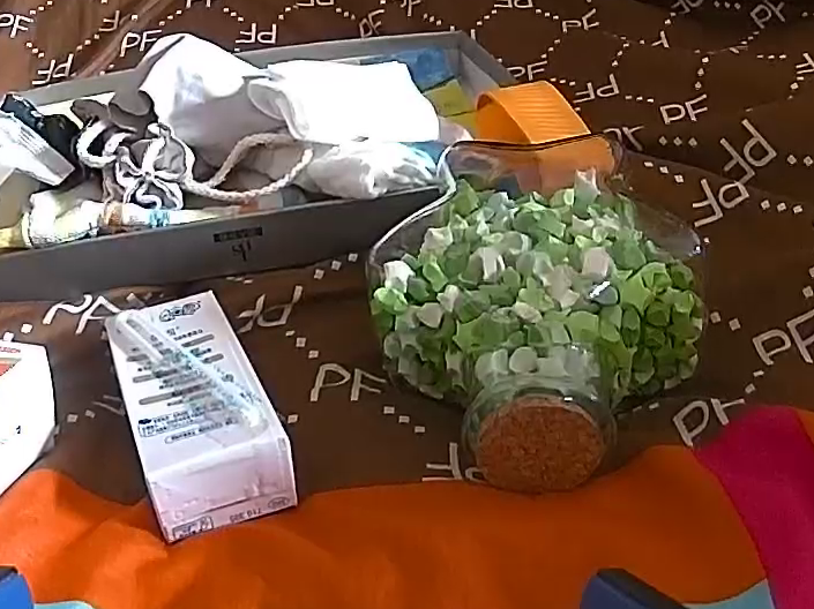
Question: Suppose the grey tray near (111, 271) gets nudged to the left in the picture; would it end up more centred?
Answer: No.

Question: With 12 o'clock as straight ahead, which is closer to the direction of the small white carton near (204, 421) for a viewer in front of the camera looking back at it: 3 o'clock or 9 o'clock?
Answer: 3 o'clock.

